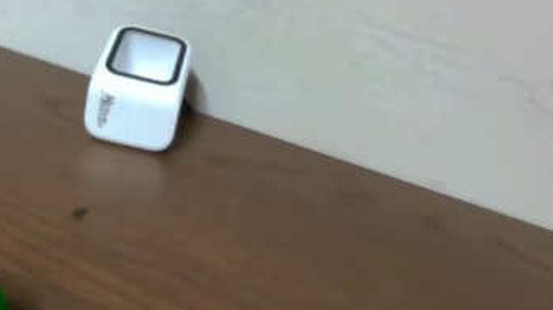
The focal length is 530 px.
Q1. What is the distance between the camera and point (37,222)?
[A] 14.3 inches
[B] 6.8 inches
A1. A

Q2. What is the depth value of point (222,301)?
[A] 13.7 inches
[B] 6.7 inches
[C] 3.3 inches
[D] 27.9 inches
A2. A

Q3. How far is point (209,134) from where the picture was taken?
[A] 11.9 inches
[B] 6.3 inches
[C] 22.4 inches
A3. C

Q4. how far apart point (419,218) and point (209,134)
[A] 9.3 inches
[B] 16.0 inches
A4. A

